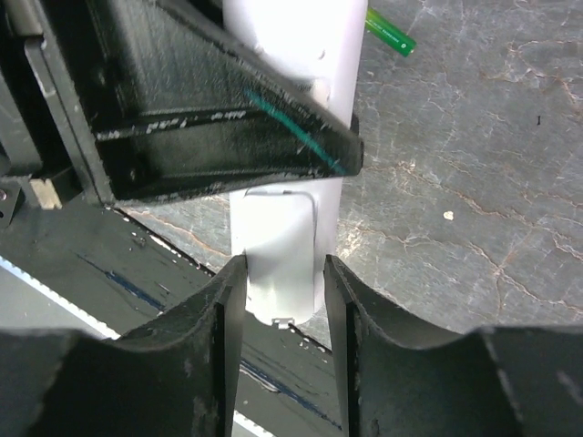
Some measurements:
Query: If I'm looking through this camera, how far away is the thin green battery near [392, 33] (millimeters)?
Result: 215 mm
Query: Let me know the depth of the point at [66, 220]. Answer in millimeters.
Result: 315 mm
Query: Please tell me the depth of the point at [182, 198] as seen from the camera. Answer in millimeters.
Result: 115 mm
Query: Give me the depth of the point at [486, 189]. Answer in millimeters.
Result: 242 mm
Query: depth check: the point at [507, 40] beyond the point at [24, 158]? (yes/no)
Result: yes
